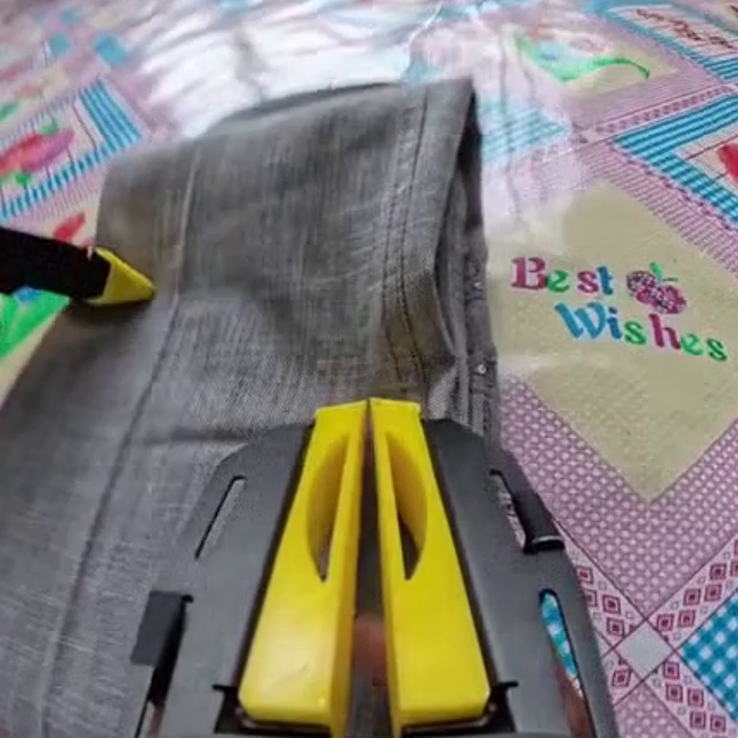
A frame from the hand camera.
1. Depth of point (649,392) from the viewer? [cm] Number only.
22.0
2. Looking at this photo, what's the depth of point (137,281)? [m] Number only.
0.253
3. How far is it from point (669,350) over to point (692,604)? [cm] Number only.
12.9
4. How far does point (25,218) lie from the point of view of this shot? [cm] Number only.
36.7
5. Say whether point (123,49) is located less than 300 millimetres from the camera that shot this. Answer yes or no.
no
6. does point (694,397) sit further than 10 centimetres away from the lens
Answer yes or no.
yes
